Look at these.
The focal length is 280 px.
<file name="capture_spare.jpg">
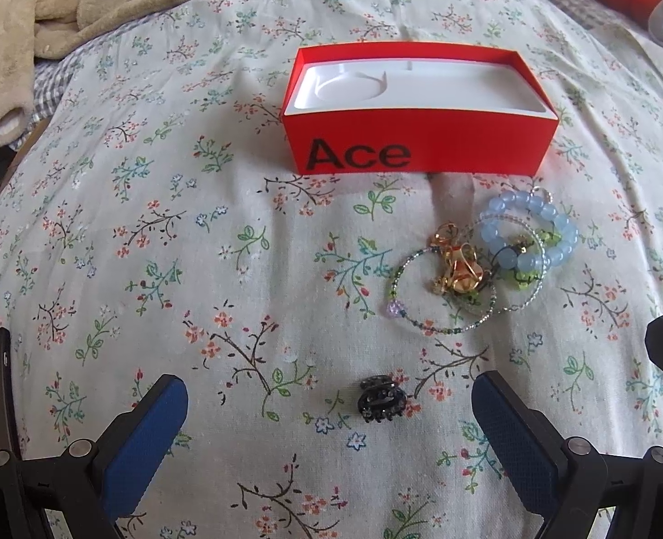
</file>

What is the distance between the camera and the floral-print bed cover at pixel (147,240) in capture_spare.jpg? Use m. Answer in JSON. {"answer_m": 0.218}
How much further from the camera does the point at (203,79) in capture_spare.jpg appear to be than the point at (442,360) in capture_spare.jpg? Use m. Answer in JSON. {"answer_m": 0.149}
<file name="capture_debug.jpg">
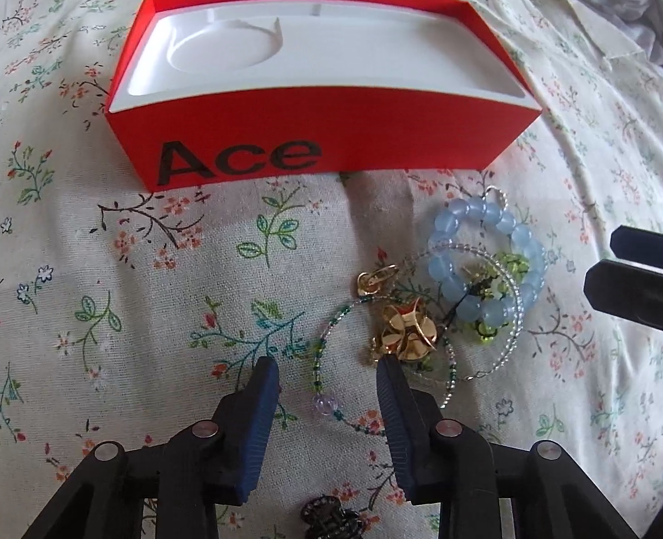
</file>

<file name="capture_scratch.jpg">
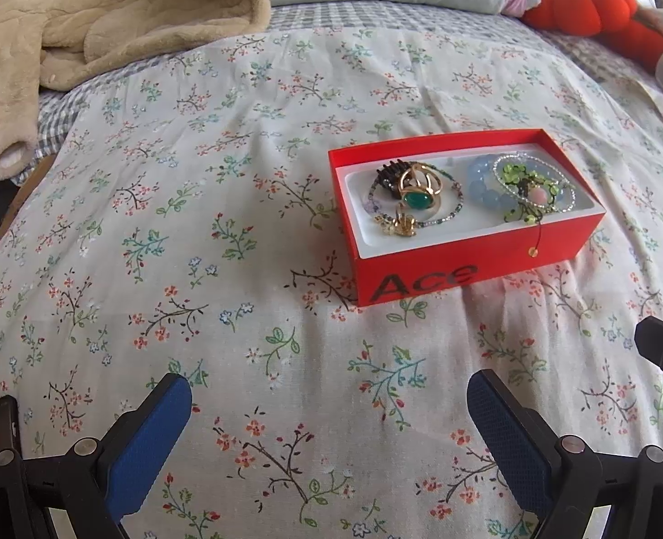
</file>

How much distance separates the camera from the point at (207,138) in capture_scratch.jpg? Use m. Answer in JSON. {"answer_m": 0.336}
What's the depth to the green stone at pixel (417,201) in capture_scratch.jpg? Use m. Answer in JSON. {"answer_m": 0.196}
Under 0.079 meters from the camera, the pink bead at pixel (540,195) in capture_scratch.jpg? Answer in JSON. {"answer": false}
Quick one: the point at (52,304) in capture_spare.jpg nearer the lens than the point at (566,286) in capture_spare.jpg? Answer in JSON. {"answer": false}
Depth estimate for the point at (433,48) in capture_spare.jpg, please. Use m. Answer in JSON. {"answer_m": 0.211}
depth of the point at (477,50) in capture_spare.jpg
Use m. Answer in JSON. {"answer_m": 0.207}
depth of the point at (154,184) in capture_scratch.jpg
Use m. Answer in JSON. {"answer_m": 0.291}
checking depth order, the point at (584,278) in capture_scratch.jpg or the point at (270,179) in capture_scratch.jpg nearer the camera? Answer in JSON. {"answer": "point at (584,278) in capture_scratch.jpg"}
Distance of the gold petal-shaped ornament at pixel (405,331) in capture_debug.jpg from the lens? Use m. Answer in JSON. {"answer_m": 0.131}
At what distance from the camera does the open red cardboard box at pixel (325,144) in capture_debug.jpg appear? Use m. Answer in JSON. {"answer_m": 0.130}
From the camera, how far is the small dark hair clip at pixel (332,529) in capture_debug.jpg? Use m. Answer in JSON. {"answer_m": 0.099}
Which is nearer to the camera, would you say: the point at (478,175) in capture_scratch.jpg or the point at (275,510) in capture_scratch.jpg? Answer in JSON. {"answer": "point at (275,510) in capture_scratch.jpg"}
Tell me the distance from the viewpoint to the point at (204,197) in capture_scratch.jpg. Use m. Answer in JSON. {"answer_m": 0.276}
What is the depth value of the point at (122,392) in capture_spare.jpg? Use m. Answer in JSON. {"answer_m": 0.167}
